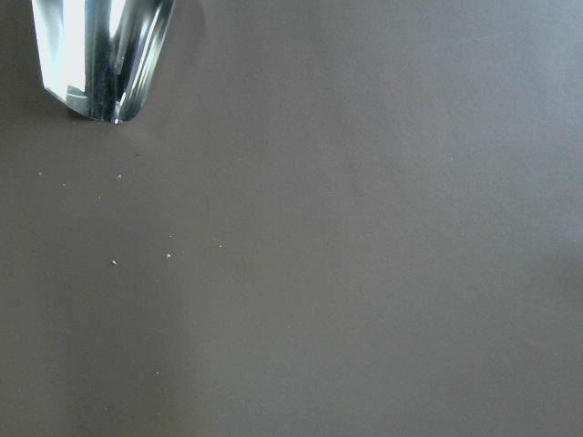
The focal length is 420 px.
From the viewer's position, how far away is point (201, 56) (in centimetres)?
30.6

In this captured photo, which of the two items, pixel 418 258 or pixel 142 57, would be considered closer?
pixel 142 57

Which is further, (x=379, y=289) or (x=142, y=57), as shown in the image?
(x=379, y=289)

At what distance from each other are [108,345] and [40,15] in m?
0.230

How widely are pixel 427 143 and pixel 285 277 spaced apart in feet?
0.479

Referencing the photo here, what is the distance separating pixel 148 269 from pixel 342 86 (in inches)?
7.72

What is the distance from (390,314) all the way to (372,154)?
121 mm

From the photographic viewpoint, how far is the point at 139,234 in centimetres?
30.8

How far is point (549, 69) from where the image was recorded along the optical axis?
31.8 centimetres

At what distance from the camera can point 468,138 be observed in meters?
0.317

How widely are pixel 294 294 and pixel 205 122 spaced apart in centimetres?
14.3

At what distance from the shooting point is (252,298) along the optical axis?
1.027ft

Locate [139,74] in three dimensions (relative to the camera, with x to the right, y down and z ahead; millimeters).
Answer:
(-108, -101, 297)

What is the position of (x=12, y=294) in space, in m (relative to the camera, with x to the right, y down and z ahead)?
(-0.204, 0.056, 0.306)

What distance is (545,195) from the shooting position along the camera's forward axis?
32.0 cm

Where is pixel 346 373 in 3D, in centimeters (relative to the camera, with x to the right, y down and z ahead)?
(4.1, 11.8, 31.7)

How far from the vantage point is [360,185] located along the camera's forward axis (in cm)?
31.4

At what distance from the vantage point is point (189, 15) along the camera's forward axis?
30.5 cm

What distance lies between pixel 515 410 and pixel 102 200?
1.146 feet

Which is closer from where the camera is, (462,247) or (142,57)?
(142,57)

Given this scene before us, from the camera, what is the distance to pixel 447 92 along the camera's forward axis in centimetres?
31.5
